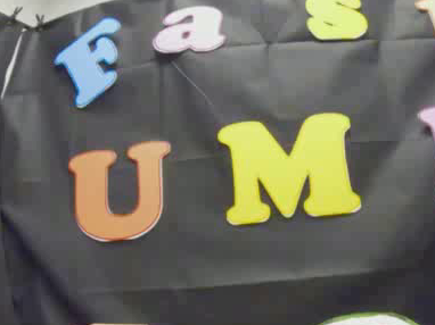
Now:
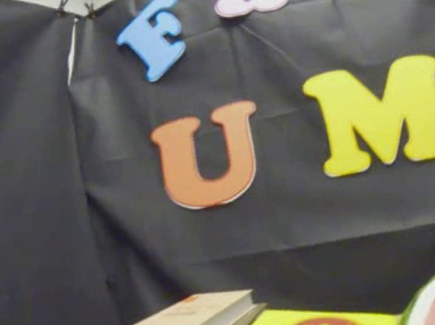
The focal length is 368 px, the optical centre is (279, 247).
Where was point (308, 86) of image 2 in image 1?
[222, 134]
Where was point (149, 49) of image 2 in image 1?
[83, 74]
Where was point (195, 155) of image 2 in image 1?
[107, 188]
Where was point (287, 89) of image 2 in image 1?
[203, 133]
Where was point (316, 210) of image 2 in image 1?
[214, 255]
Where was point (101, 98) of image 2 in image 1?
[29, 116]
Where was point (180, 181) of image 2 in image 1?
[90, 212]
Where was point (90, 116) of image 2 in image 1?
[18, 134]
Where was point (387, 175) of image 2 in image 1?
[285, 228]
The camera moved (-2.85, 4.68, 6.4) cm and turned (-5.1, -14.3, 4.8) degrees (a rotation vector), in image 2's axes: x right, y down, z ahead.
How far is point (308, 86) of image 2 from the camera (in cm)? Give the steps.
Match in image 1: (222, 134)
Lens distortion: too large to triangulate
Estimated depth ≈ 90.7 cm
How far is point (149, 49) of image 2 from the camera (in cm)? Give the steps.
Match in image 1: (83, 74)
Lens distortion: too large to triangulate
Estimated depth ≈ 109.4 cm
